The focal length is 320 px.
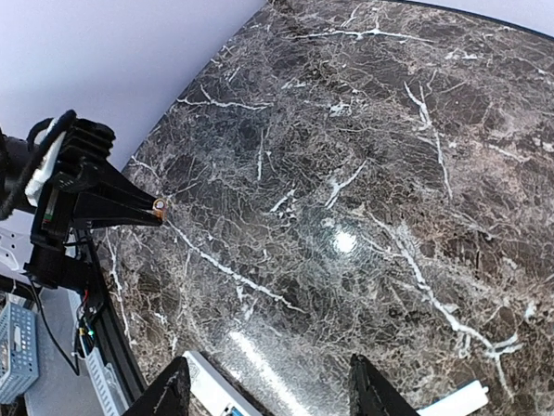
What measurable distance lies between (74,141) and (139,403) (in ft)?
0.421

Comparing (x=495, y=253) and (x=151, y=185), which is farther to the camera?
(x=151, y=185)

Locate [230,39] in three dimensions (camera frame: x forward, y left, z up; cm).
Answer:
(65.1, 10.4, 38.4)

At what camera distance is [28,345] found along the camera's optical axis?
1.836 ft

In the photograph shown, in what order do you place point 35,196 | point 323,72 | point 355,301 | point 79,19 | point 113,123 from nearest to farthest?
point 35,196, point 355,301, point 323,72, point 79,19, point 113,123

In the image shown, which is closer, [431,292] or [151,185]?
[431,292]

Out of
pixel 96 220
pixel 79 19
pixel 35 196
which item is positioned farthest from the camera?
pixel 79 19

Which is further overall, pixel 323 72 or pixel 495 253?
pixel 323 72

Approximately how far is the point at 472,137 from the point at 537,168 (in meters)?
0.078

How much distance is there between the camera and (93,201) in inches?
8.19

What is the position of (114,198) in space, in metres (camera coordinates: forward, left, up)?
(0.230, 0.129, 0.008)

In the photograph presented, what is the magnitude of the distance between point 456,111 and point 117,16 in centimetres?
64.2

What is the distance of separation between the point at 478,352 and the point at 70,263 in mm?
628

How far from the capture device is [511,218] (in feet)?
0.788

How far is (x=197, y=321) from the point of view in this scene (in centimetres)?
37.6

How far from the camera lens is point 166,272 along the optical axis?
44.1cm

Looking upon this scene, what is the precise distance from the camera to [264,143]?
444 mm

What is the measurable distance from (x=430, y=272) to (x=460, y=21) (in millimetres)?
361

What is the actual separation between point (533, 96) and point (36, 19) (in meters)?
0.810

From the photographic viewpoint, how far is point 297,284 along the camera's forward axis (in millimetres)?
330

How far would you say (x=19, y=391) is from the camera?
20.71 inches

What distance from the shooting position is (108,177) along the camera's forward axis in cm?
21.9

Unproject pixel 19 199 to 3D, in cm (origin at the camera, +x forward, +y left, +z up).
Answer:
(18.2, 19.0, 0.7)
